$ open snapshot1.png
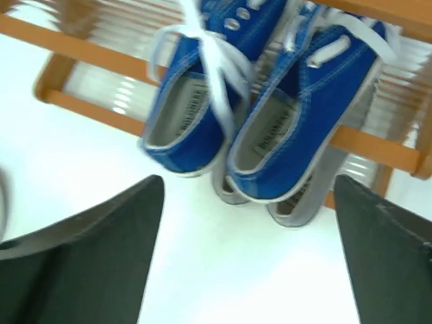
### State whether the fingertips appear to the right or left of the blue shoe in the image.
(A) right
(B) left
(B)

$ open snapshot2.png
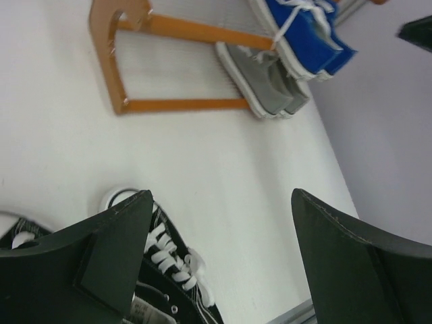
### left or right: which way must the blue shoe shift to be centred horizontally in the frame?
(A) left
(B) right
(A)

